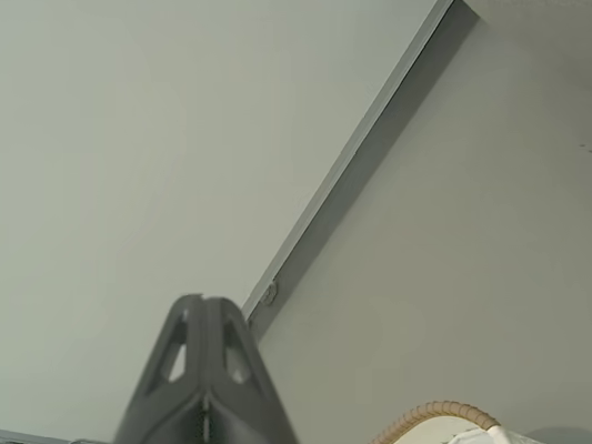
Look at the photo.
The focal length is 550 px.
> Would you say the spot at (111, 3) is behind the spot at (254, 242), depth-wise, from the camera's view?
no
> How far from the camera would you say the spot at (97, 422) is?
roughly 91.5cm
> Can you tell how far the spot at (507, 274) is from the camera?
roughly 61.4cm
> Say how far the spot at (419, 305) is from the spot at (507, 274).
roughly 11.4cm
